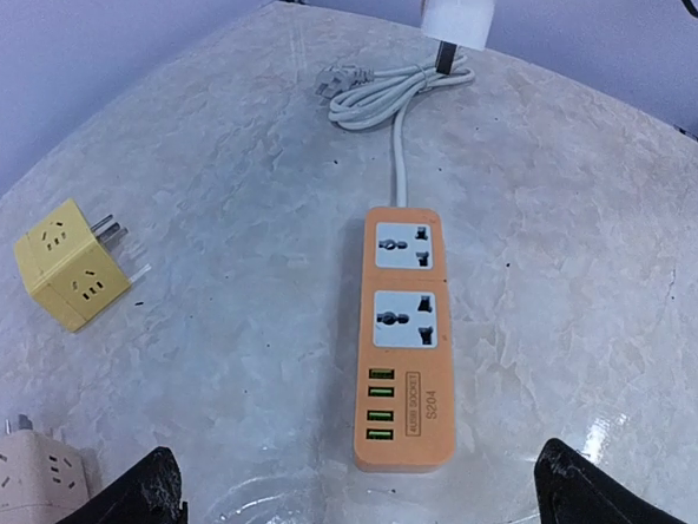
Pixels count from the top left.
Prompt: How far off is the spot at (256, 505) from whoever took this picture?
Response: 193 mm

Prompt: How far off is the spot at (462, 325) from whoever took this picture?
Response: 252 mm

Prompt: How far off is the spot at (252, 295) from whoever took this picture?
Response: 268 mm

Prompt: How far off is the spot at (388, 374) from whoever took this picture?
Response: 203 mm

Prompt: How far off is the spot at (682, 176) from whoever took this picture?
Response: 332 mm

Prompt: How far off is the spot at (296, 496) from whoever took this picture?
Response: 196 mm

